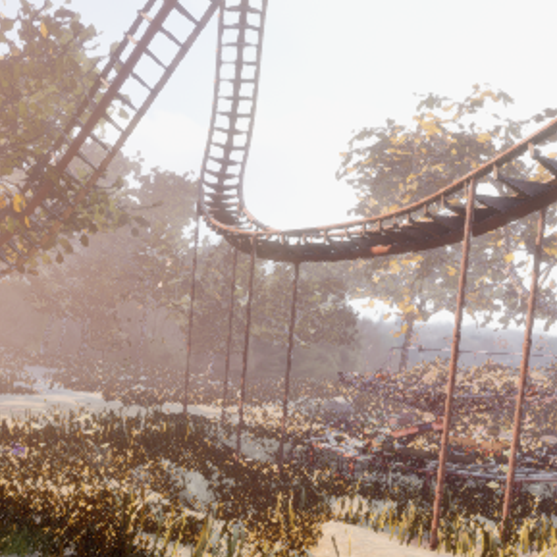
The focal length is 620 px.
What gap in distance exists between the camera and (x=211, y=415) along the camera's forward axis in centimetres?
4049

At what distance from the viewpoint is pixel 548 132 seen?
613 inches

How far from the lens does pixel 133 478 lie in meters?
15.9

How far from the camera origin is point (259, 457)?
2920cm

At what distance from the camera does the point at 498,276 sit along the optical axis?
8657 centimetres

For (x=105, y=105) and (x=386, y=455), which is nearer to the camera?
(x=105, y=105)

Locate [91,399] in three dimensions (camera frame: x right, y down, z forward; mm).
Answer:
(-12880, 8328, 40300)

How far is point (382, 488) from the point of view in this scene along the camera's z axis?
2545 cm

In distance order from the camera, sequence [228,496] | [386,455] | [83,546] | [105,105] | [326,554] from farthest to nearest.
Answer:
[386,455] > [105,105] > [228,496] > [326,554] > [83,546]

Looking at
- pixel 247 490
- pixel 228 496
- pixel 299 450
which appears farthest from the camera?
pixel 299 450

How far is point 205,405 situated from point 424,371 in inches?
1182

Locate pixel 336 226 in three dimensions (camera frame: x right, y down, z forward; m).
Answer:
(1.72, -1.53, 22.66)

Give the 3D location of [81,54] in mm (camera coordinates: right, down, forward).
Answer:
(-9460, -10240, 30278)

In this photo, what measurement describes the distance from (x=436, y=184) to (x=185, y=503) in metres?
42.2

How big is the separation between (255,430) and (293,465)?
4.78 metres

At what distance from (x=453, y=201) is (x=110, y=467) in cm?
4721

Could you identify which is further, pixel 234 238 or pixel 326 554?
pixel 234 238

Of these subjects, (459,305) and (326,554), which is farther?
(459,305)

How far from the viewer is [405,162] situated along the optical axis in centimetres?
5588

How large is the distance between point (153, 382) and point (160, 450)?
4047cm

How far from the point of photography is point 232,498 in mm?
20178

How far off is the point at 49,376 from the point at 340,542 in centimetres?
5343

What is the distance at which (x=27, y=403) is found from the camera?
34.8m
